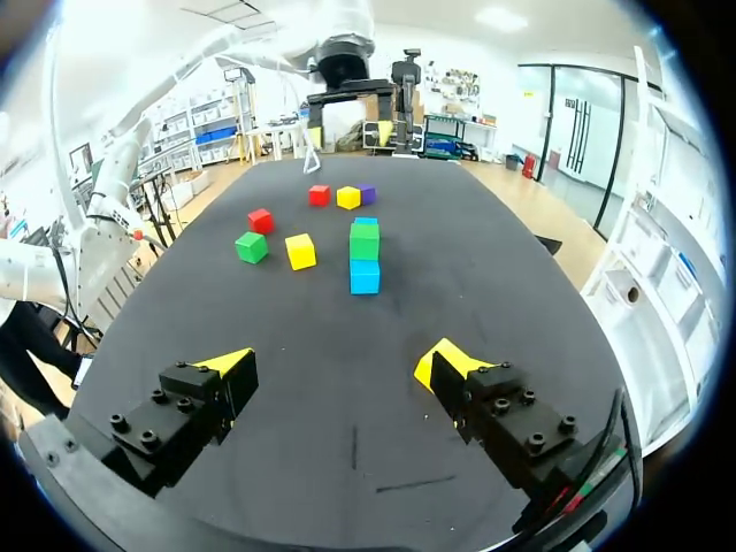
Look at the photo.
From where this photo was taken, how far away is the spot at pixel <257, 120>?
3.474m
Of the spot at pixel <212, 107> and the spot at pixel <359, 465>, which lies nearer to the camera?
The spot at pixel <359, 465>
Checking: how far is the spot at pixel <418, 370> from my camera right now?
0.183m
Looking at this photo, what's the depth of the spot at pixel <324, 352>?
0.208m
